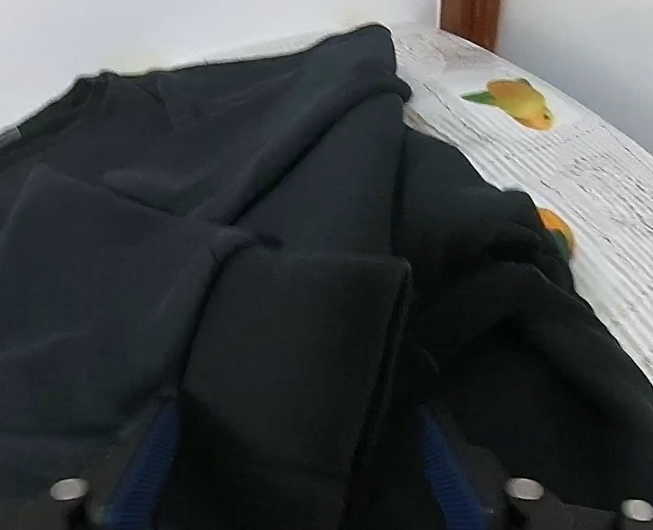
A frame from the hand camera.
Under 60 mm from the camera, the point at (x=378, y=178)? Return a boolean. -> false
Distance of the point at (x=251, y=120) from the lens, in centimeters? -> 19.9 cm
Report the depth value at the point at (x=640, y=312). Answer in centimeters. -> 15.7 cm
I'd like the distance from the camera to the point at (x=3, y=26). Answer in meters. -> 0.225 m
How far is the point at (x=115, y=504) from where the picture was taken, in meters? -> 0.060 m
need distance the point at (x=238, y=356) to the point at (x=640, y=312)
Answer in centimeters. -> 17.8 cm
